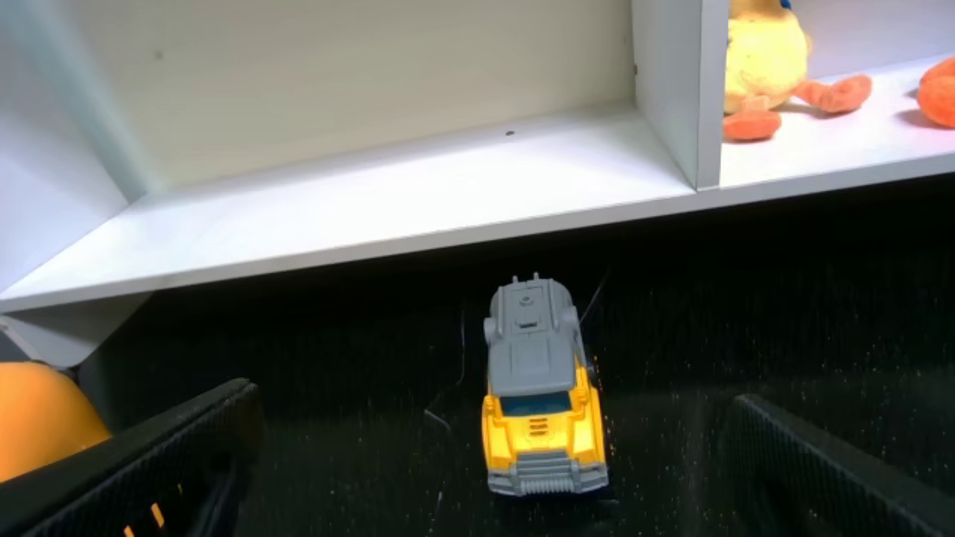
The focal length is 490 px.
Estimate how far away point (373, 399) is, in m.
0.322
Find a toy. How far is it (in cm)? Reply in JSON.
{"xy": [542, 424], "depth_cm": 21.9}
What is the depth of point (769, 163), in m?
0.282
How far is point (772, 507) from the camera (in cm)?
8.2
